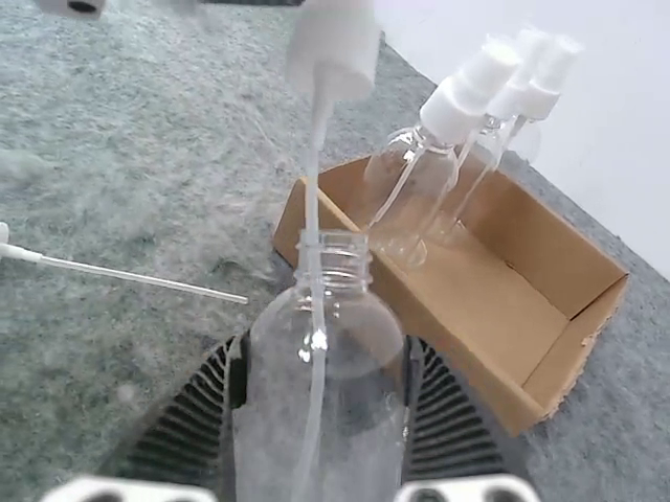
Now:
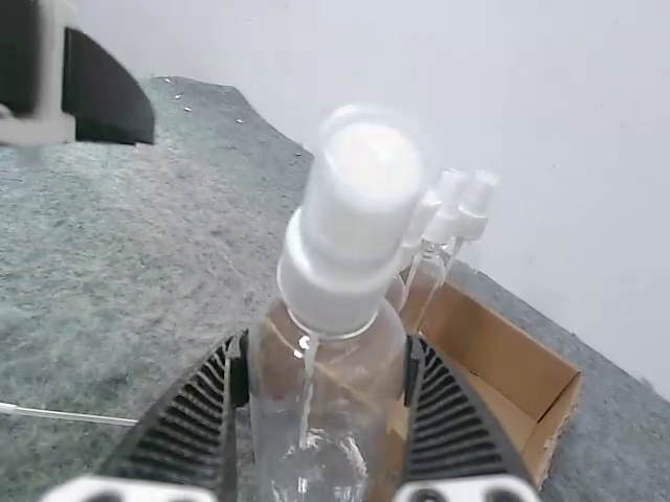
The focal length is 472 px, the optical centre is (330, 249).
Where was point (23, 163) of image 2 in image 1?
[38, 2]
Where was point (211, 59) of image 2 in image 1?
out of view
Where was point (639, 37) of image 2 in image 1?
out of view
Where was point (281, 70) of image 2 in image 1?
out of view
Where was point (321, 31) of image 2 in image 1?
out of view
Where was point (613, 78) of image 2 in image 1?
out of view
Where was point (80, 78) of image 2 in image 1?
out of view
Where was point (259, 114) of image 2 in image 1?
out of view
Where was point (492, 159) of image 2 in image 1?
[565, 32]
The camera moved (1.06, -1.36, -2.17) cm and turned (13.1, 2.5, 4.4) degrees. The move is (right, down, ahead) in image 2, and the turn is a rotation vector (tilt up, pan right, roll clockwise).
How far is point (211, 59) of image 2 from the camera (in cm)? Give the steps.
In image 1: out of view, so can't triangulate
Depth by eye ≈ 70.4 cm
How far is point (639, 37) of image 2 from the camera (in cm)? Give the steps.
In image 1: out of view, so can't triangulate
Depth by eye ≈ 38.1 cm
